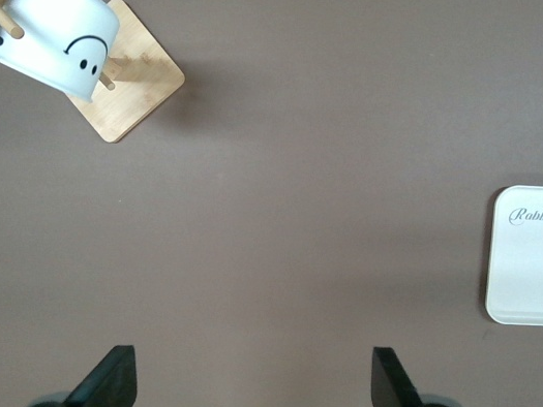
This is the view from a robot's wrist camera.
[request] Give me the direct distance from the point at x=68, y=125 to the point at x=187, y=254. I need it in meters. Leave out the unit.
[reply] 0.277
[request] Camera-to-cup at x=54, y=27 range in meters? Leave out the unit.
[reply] 0.343
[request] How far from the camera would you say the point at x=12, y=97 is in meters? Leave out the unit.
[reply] 0.641
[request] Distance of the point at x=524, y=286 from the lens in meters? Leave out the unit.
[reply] 0.622
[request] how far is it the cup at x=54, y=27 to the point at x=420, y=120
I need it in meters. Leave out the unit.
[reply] 0.497
